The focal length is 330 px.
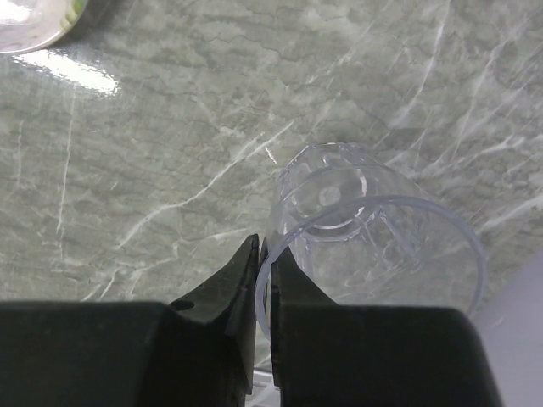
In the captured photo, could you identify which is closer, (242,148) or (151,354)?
(151,354)

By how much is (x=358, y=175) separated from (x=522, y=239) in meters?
0.144

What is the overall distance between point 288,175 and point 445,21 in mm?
111

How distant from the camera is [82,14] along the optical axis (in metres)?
0.147

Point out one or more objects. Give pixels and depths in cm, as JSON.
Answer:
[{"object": "tray", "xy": [25, 25], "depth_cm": 14.3}]

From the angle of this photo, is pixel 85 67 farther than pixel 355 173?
No

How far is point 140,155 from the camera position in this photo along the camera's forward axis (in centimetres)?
17.9

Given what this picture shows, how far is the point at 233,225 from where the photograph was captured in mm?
207

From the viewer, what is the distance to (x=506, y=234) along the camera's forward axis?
0.233m

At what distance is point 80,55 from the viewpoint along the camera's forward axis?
15.4 cm

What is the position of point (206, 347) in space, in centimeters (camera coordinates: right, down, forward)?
(-1.1, 2.2, 4.9)

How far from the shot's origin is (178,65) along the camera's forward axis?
0.161 metres

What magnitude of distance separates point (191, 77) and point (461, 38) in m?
0.138

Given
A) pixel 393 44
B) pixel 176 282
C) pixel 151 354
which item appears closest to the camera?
pixel 151 354

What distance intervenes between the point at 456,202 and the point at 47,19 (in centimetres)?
24.0

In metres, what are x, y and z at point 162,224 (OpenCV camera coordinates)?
(-0.069, 0.014, 0.201)

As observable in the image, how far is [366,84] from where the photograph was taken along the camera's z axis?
0.174 m

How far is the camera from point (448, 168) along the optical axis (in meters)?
0.203
